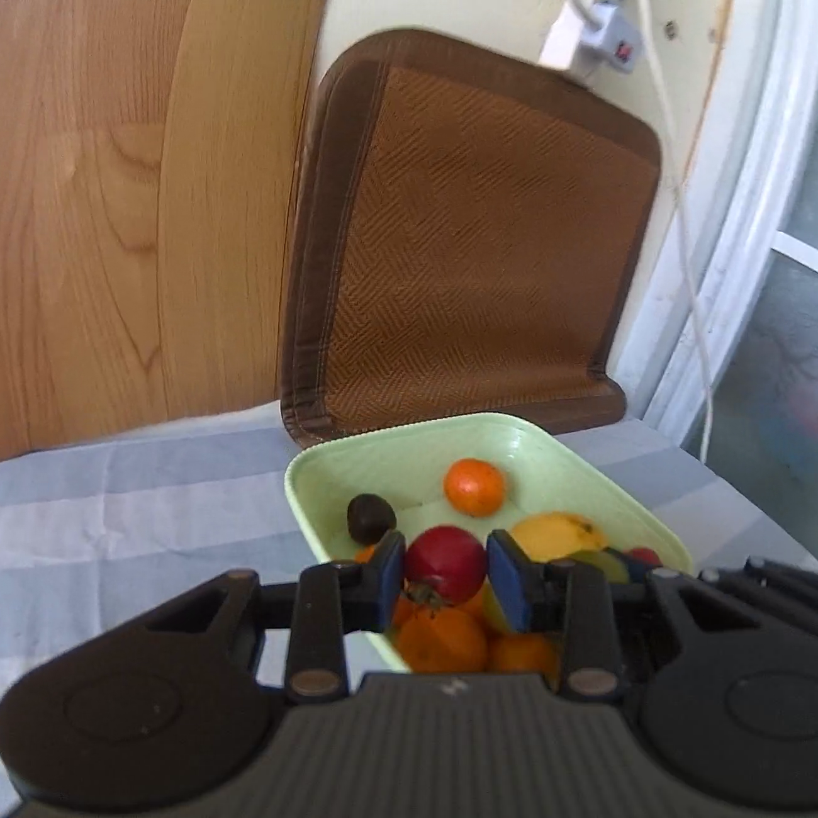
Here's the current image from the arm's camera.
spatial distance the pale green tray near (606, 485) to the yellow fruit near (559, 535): 7.4 cm
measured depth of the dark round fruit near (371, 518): 24.7 cm
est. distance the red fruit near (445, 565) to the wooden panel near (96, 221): 28.5 cm
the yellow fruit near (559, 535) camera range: 21.4 cm
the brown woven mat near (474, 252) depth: 35.9 cm
